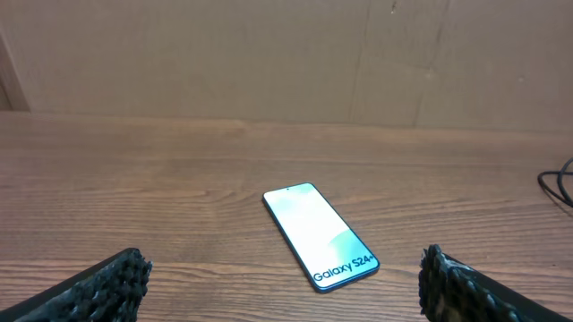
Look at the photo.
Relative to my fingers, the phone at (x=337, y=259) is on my right.
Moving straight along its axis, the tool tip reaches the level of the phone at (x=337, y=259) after 150 mm.
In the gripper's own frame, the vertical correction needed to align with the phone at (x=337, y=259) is 147 mm down.
